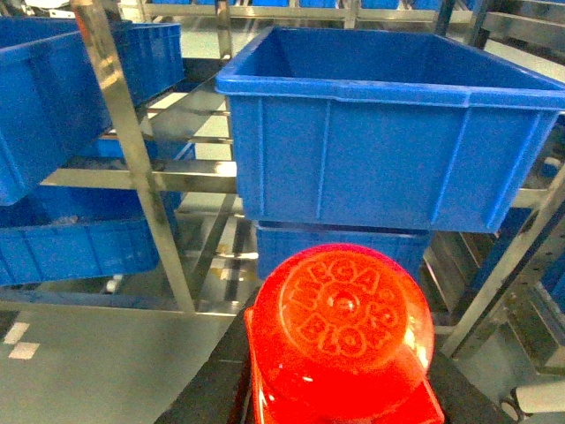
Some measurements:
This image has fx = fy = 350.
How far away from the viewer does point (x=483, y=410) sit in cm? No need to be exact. 6 cm
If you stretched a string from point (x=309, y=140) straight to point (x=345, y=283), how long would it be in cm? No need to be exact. 30 cm
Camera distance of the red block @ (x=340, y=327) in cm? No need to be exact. 6 cm
